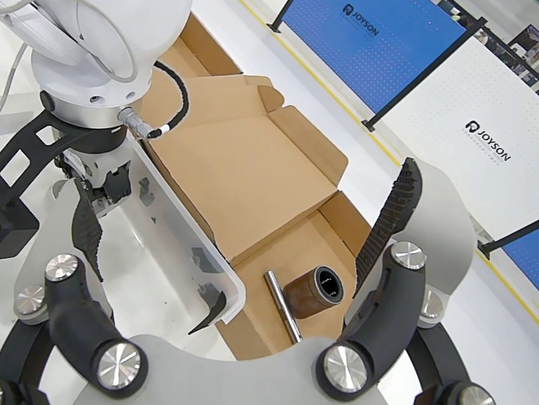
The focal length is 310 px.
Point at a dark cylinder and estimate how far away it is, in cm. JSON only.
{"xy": [317, 291], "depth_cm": 38.2}
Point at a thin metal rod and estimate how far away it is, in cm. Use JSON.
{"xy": [272, 282], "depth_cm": 42.9}
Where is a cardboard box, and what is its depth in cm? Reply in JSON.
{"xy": [252, 169], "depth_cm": 48.7}
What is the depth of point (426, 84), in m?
2.447
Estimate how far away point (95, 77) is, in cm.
19.7
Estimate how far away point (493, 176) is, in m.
2.306
